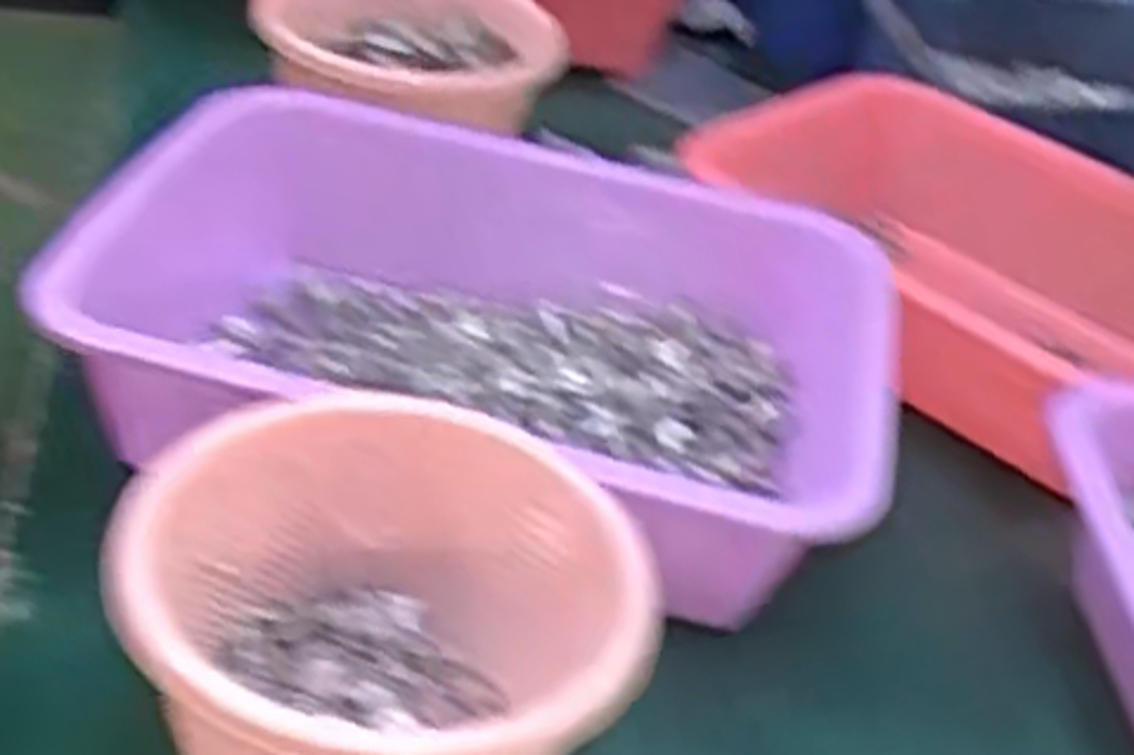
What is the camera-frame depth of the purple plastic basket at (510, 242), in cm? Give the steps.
Opposite edges: (24, 268), (893, 487)
True size across the view ≈ 35.5 cm
Size in the image = √((893 - 24)² + (487 - 268)²) = 896 px
Focal length ≈ 1560 px
Depth = focal length · true size / size in the image = 1560 · 35.5 / 896 = 61.8 cm
